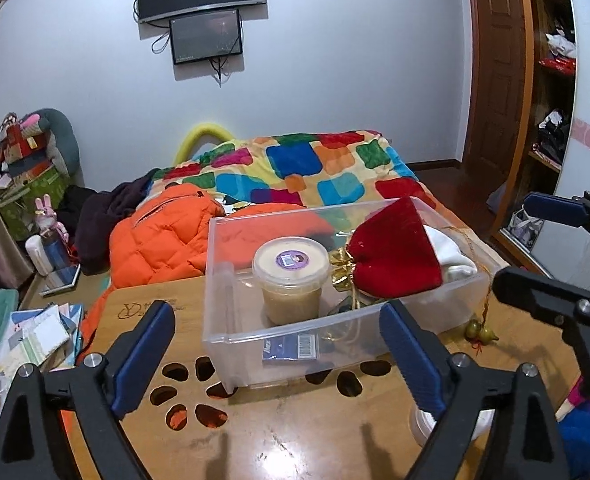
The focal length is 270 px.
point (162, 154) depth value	1.5 m
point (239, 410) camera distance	0.2 m
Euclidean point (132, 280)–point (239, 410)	0.3 m
